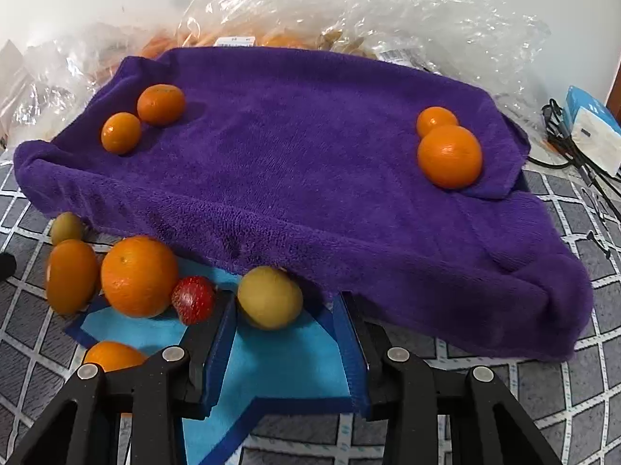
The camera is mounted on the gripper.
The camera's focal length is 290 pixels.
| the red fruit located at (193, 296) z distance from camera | 114 mm |
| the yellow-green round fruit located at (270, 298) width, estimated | 27 mm |
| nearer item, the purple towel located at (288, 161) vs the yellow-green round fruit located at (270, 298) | the yellow-green round fruit |
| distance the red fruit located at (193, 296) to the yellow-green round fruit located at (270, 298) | 32 mm |
